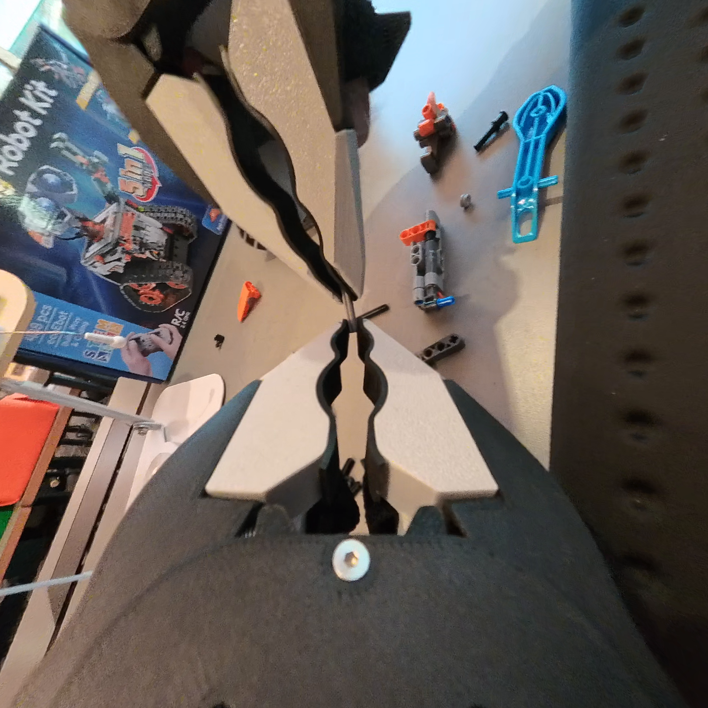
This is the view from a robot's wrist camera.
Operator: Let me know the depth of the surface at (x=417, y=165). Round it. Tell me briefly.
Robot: The surface at (x=417, y=165) has a depth from the camera of 23 centimeters.
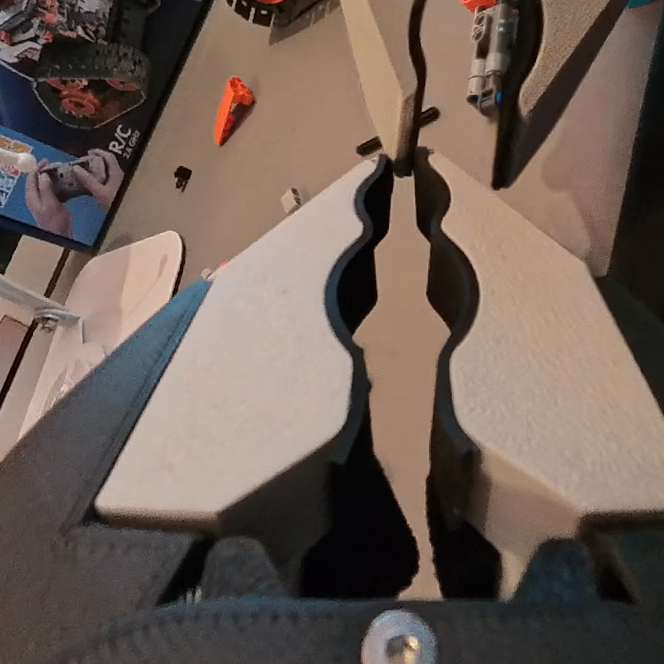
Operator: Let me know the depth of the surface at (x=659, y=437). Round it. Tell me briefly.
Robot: The surface at (x=659, y=437) has a depth from the camera of 7 centimeters.
